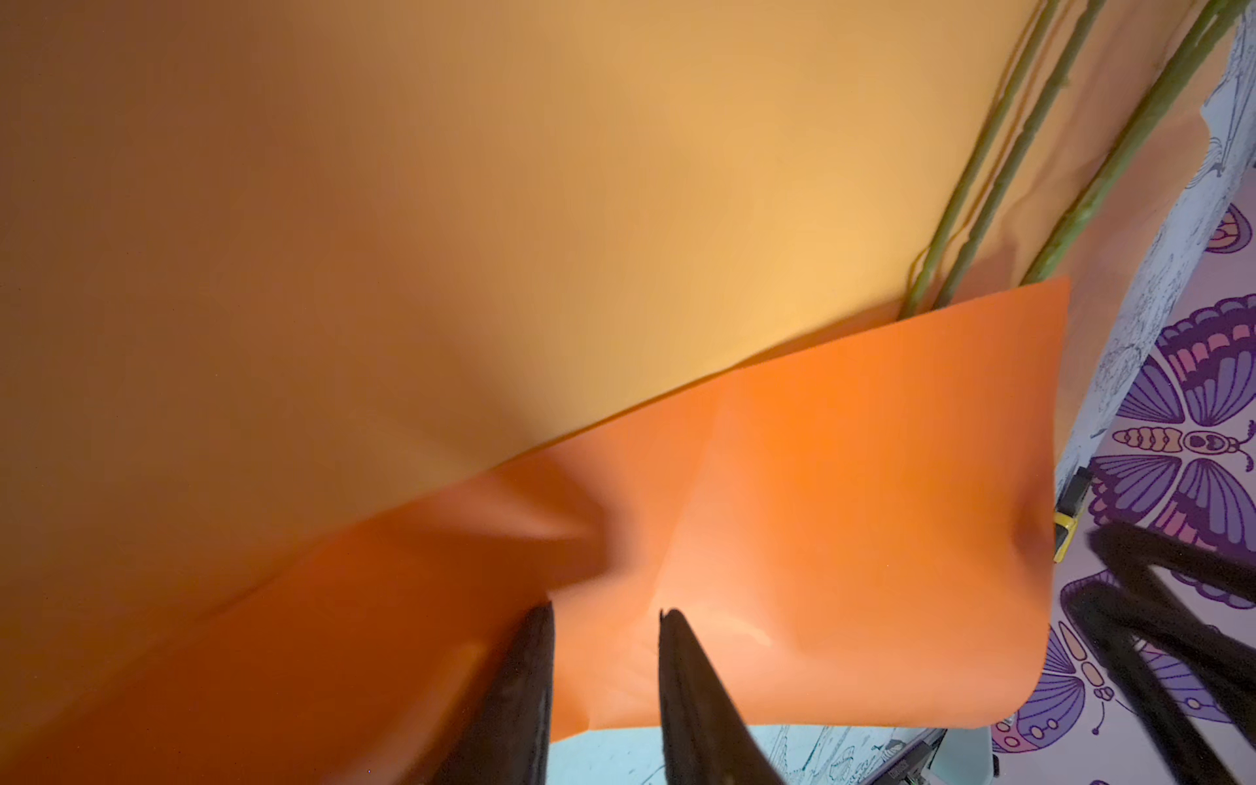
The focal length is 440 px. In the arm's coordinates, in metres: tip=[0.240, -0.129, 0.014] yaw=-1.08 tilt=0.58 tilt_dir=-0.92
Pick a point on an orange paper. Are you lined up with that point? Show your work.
Orange paper: at (852, 453)
Spot straight below the gripper: (580, 610)
Offset right in the picture ≈ 0.088 m
Offset up in the picture ≈ 0.016 m
Picture right, in the arm's axes = (cos(yaw), sin(yaw)) = (cos(-1.08), sin(-1.08)) = (0.471, -0.882)
Picture up, in the arm's axes = (-sin(yaw), cos(yaw)) = (0.882, 0.471)
Move = offset right × picture right + offset up × picture up = 0.088 × (0.471, -0.882) + 0.016 × (0.882, 0.471) = (0.056, -0.070) m
Target = tip + move = (0.240, -0.129) + (0.056, -0.070) = (0.296, -0.199) m
Distance to move = √(0.056² + (-0.070)²) = 0.090 m
Lined up (within 0.02 m)? 0.090 ≥ 0.02, so no
